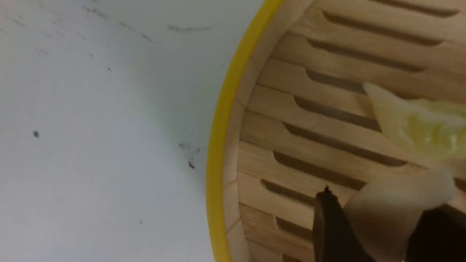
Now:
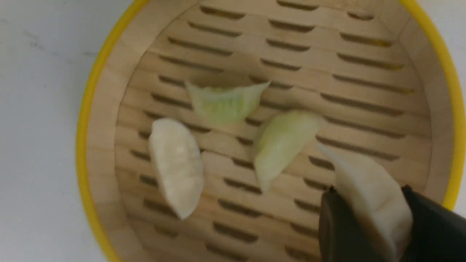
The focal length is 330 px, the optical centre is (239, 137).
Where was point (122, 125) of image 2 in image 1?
[250, 143]
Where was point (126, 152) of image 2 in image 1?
[256, 182]
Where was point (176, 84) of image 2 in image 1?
[342, 87]
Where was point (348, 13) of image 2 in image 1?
out of view
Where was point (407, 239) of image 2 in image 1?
on the gripper
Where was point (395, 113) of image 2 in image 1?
out of view
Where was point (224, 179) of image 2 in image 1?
hidden
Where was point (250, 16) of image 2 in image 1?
out of view
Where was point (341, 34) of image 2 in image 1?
out of view
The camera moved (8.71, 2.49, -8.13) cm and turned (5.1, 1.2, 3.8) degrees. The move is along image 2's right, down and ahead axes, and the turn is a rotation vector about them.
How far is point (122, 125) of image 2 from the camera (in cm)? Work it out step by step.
Same point in image 1: (250, 143)
Lens distortion: small
With the camera's turn undone = (250, 143) rotated by (-5.1, -1.2, -3.8) degrees = (244, 172)
Disparity in x = 244 - 122 = 122 px
Pixels from centre = 244 - 239 = 5 px
Depth = (focal length * move right - pixels from centre * move ahead) / disparity = (330 * 8.71 - 5 * (-8.13)) / 122 = (2874.3 - (-40.65)) / 122 = 2914.95 / 122 = 23.9 cm
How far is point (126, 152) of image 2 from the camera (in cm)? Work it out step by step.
Same point in image 1: (256, 182)
Lens distortion: small
With the camera's turn undone = (256, 182) rotated by (-5.1, -1.2, -3.8) degrees = (253, 211)
Disparity in x = 253 - 126 = 127 px
Pixels from centre = 253 - 239 = 14 px
Depth = (focal length * move right - pixels from centre * move ahead) / disparity = (330 * 8.71 - 14 * (-8.13)) / 127 = (2874.3 - (-113.82)) / 127 = 2988.12 / 127 = 23.5 cm
